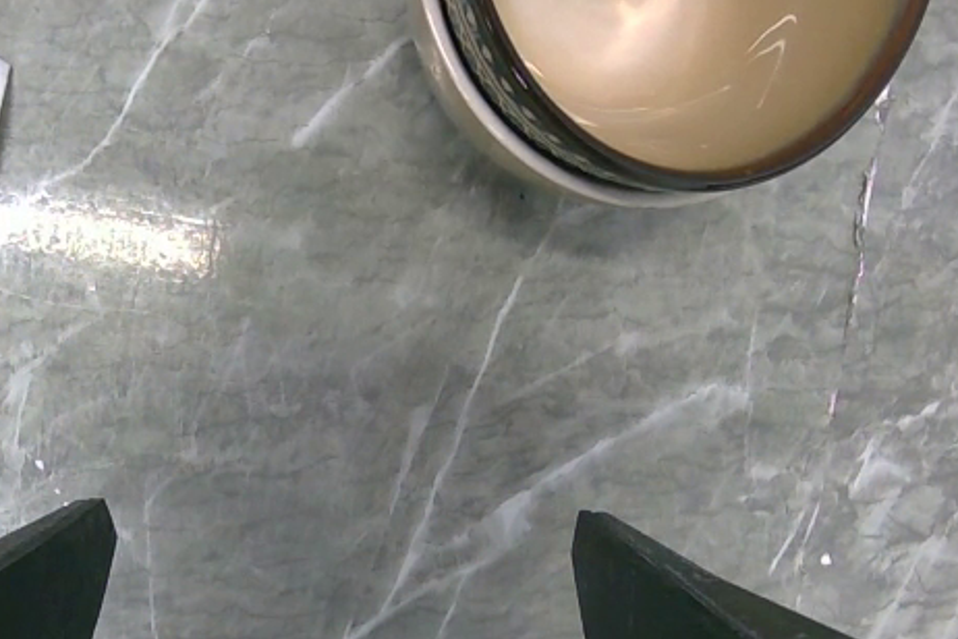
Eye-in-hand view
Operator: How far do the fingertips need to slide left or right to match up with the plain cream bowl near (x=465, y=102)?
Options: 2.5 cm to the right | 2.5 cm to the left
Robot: 2.5 cm to the right
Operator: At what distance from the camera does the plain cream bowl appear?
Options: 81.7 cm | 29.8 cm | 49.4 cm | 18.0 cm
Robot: 18.0 cm
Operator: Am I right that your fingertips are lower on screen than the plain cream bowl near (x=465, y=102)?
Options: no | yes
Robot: yes
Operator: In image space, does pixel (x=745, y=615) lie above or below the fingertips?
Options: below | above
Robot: below
